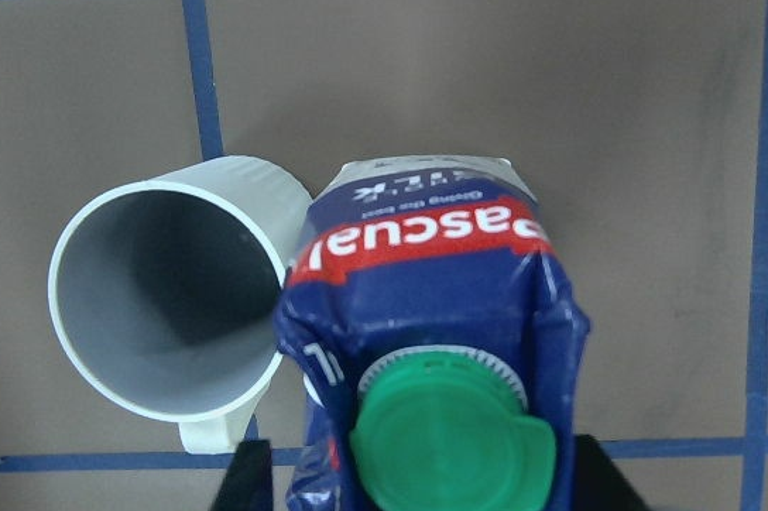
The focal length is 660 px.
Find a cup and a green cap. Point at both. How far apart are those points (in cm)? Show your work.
Cup: pixel (167, 268), depth ≈ 30.1 cm
Green cap: pixel (452, 456), depth ≈ 11.2 cm
Gap across the image ≈ 10.8 cm
Depth gap = 30.1 − 11.2 = 18.9 cm
Total distance = √(gap across the image² + depth gap²) = √(10.8² + 18.9²) = 21.8 cm
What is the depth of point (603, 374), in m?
0.309
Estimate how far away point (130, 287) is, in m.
0.264
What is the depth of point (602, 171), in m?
0.287
